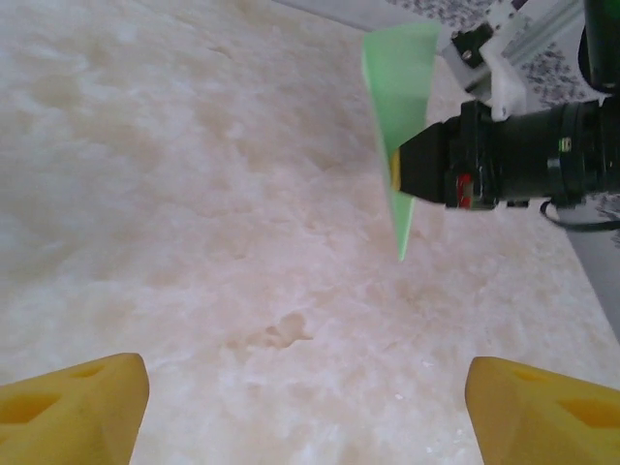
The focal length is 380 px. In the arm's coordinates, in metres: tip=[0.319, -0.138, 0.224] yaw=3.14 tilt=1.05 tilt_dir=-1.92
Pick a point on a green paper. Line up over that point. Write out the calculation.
Green paper: at (399, 53)
Where the gripper would land: (144, 414)
Error right in the image ~ 0.121 m
Error up in the image ~ 0.269 m
Image right, in the arm's axes = (cos(yaw), sin(yaw)) = (cos(3.14), sin(3.14)) = (-1.000, 0.002)
Image up, in the arm's axes = (-sin(yaw), cos(yaw)) = (-0.002, -1.000)
Move = error right * image right + error up * image up = 0.121 * (-1.000, 0.002) + 0.269 * (-0.002, -1.000) = (-0.122, -0.269) m
Goal = tip + move = (0.319, -0.138) + (-0.122, -0.269) = (0.197, -0.407) m
Distance to move = sqrt((-0.122)**2 + (-0.269)**2) = 0.295 m
Lined up already (within 0.02 m)? 0.295 >= 0.02, so no
